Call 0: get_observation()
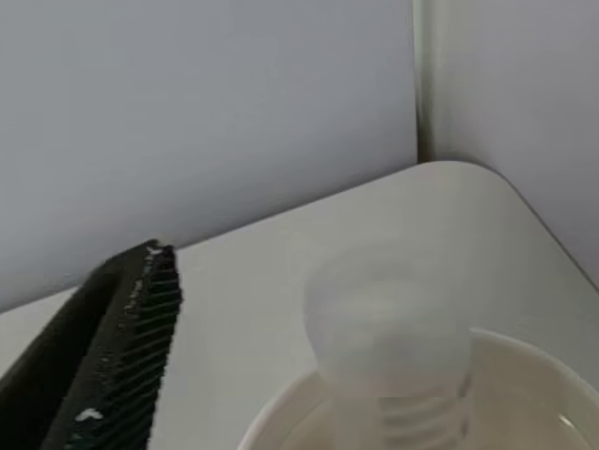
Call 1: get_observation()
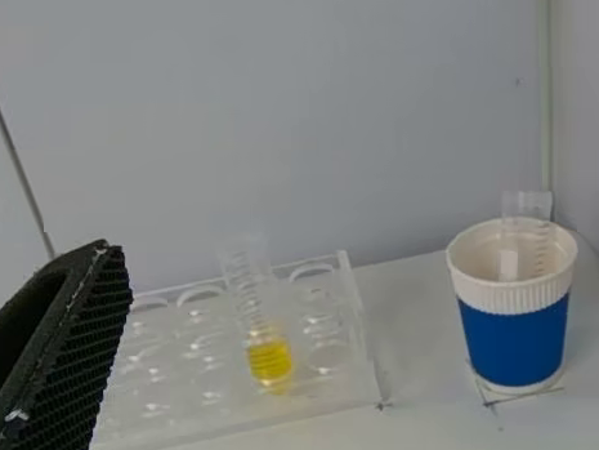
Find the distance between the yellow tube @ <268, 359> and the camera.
20.1 inches.

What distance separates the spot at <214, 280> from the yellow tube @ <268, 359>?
7.1 inches.

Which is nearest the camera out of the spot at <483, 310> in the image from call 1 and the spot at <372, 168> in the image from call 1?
The spot at <483, 310> in the image from call 1.

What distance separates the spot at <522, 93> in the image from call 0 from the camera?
11.0 inches.

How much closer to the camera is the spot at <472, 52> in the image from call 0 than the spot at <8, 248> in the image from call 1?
14.1 inches.

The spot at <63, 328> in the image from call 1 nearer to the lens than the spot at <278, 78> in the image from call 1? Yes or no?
Yes.

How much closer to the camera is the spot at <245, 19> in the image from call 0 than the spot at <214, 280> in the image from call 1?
15.1 inches.

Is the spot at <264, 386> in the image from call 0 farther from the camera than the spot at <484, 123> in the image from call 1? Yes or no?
No.

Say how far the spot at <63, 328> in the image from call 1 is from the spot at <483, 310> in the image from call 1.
15.7 inches.

